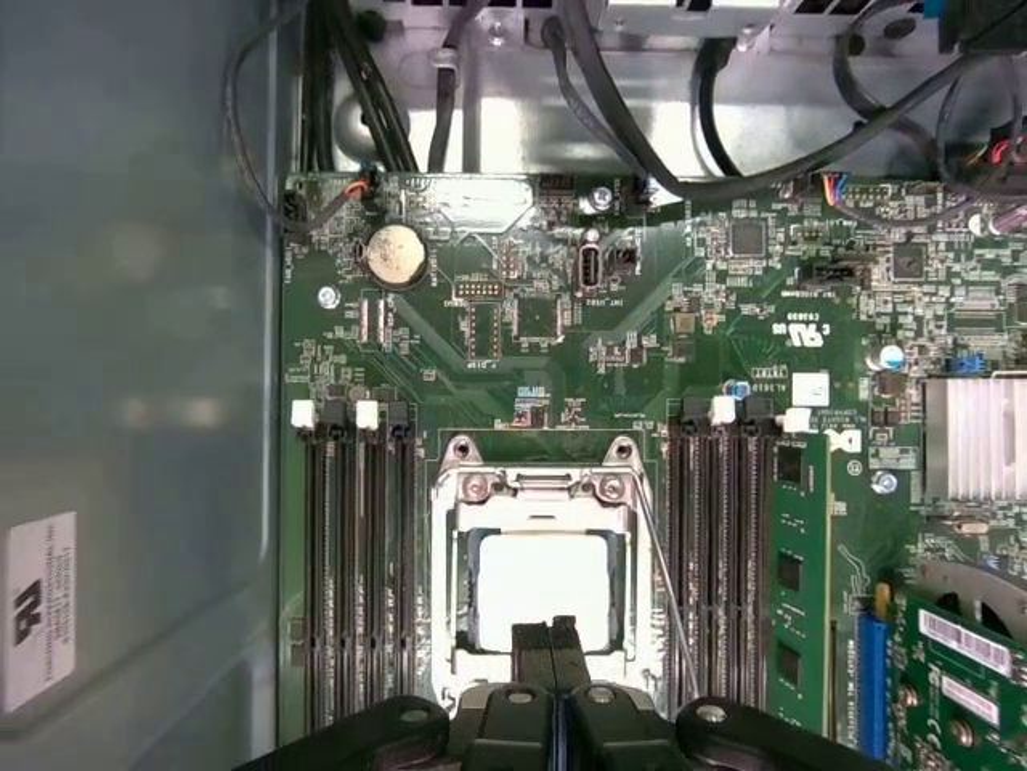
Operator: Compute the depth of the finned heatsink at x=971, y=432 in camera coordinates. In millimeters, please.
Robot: About 214mm.
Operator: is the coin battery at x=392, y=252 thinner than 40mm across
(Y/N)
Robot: Y.
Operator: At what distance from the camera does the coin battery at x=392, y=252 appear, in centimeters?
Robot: About 21.5cm.
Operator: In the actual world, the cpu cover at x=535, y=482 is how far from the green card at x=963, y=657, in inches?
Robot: About 5.2in.
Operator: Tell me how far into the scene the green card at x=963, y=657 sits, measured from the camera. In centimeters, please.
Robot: About 17.6cm.
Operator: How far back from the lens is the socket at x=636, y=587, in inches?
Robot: About 8.6in.
